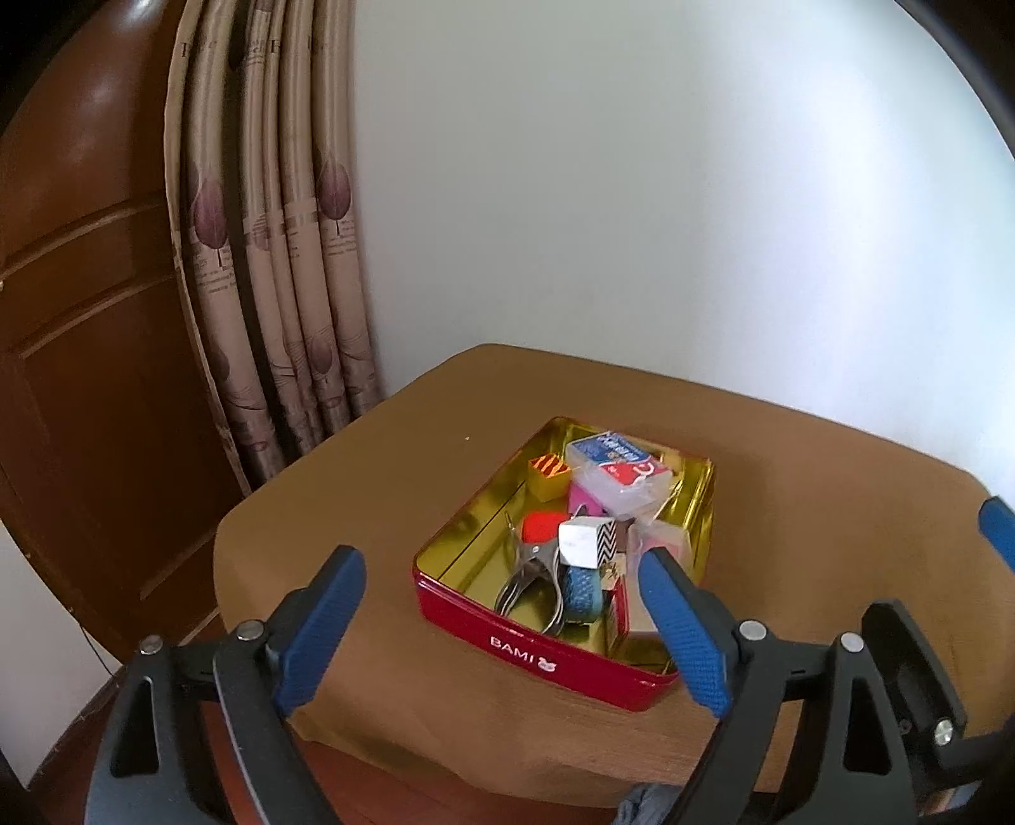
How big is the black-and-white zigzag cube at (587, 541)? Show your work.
True size ≈ 3.6 cm
Opposite edges: (586, 568), (588, 516)
Size in the image = √((588 - 586)² + (568 - 516)²) = 52 px
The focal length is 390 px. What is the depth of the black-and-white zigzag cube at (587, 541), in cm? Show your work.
Distance = focal length · true size / size in the image = 390 · 3.6 / 52 = 27.0 cm
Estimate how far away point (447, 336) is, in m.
0.843
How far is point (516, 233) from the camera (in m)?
0.657
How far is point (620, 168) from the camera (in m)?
0.515
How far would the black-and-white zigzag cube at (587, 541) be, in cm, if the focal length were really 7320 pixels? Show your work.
Distance = focal length · true size / size in the image = 7320 · 3.6 / 52 = 506.8 cm
